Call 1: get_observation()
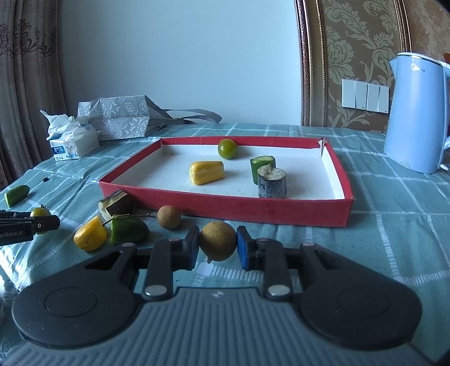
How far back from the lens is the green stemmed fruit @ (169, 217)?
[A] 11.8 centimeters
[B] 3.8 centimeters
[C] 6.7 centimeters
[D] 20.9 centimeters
[D] 20.9 centimeters
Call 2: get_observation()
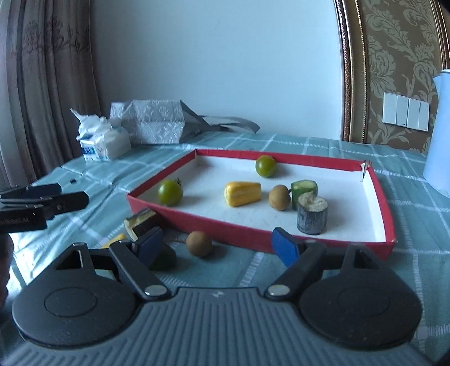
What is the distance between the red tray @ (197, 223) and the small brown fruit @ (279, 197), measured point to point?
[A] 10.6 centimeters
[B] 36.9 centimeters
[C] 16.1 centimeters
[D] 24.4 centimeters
[A] 10.6 centimeters
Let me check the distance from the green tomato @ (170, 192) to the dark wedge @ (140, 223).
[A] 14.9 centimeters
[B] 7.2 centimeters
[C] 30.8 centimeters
[B] 7.2 centimeters
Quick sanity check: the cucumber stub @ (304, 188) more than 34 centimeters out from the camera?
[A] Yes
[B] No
[B] No
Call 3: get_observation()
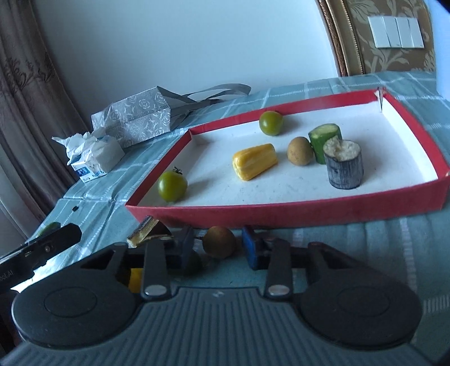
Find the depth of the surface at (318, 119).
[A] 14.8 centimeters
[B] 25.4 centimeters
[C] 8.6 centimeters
[B] 25.4 centimeters
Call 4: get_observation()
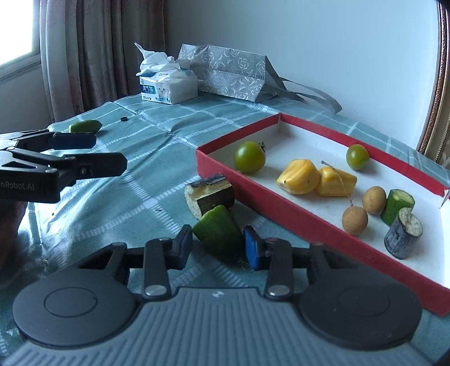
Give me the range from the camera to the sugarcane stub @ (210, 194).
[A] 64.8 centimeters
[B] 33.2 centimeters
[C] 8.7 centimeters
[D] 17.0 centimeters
[D] 17.0 centimeters
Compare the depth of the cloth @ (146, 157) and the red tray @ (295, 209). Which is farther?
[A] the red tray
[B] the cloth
[B] the cloth
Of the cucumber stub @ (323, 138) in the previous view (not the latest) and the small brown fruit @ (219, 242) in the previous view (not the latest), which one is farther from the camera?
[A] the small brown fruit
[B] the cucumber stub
[B] the cucumber stub
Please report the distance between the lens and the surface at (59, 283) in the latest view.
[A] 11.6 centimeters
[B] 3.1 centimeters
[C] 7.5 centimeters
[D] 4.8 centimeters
[D] 4.8 centimeters
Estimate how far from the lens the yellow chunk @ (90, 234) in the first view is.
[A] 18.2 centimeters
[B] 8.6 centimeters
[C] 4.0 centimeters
[A] 18.2 centimeters
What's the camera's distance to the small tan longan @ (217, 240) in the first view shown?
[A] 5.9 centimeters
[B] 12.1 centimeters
[B] 12.1 centimeters
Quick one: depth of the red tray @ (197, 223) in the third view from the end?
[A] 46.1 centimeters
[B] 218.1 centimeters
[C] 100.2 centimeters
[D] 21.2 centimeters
[D] 21.2 centimeters
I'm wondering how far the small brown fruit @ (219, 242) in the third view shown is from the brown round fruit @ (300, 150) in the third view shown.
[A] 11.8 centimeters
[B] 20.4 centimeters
[A] 11.8 centimeters
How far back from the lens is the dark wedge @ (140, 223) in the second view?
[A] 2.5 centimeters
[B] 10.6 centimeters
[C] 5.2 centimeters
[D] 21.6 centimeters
[D] 21.6 centimeters
